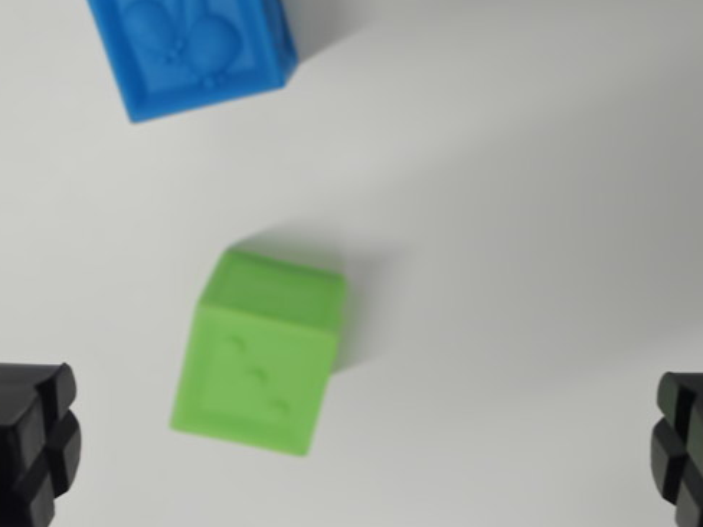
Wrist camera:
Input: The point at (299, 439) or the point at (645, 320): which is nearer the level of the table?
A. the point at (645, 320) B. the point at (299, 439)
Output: A
